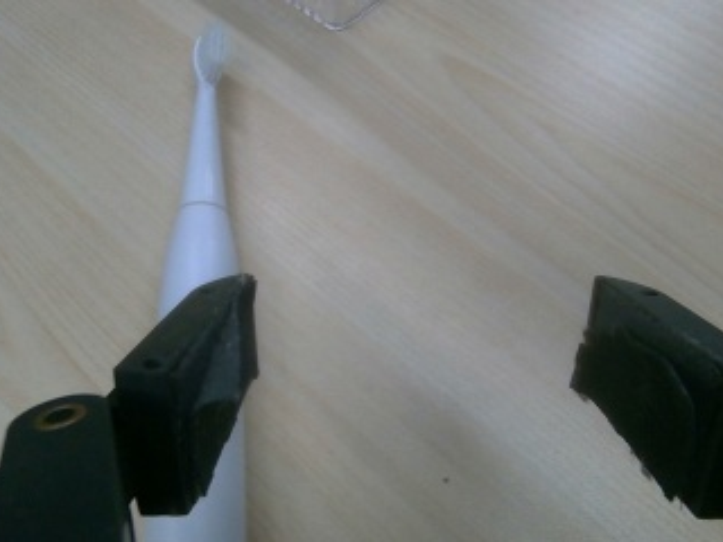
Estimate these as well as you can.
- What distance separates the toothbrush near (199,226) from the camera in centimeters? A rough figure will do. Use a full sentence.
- The camera is separated from the toothbrush near (199,226) by 17 centimeters.
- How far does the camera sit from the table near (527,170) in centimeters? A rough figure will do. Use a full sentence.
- Measured from the camera, the table near (527,170) is 19 centimeters away.
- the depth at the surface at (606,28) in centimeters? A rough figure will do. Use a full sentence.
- The camera sees the surface at (606,28) at a depth of 22 centimeters.
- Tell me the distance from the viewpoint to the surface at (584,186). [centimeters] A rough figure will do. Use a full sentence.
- The surface at (584,186) has a depth from the camera of 19 centimeters.
